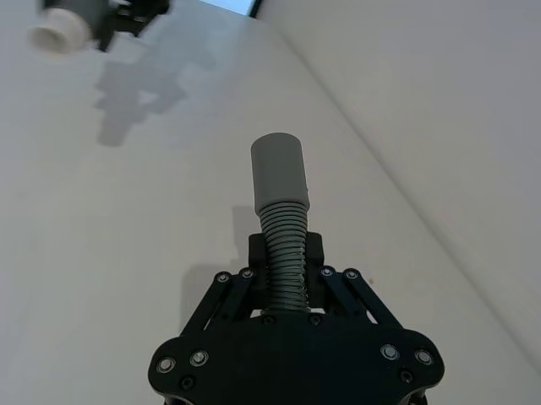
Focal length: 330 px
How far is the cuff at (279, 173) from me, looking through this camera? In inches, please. 7.0 in
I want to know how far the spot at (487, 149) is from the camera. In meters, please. 0.418 m
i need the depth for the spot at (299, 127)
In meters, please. 0.466 m
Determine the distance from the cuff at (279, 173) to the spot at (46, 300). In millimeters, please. 177 mm
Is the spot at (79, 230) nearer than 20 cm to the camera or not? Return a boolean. False
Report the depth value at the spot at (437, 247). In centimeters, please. 42.9 cm
